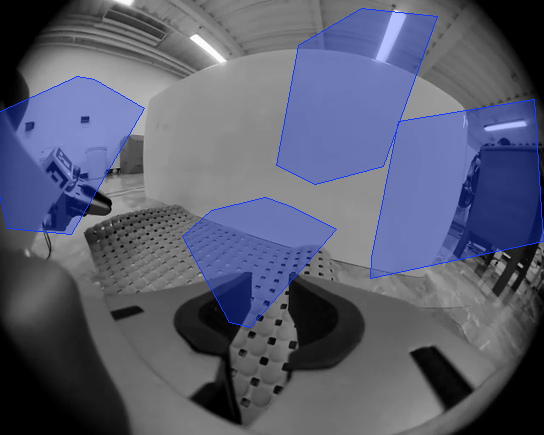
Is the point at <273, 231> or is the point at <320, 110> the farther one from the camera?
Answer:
The point at <273, 231>
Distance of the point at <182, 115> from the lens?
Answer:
338 millimeters
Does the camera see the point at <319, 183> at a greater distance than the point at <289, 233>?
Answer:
No
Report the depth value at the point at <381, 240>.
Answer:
268 millimeters
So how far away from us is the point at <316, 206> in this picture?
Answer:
301 millimeters
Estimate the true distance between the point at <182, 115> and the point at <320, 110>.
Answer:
461 millimeters
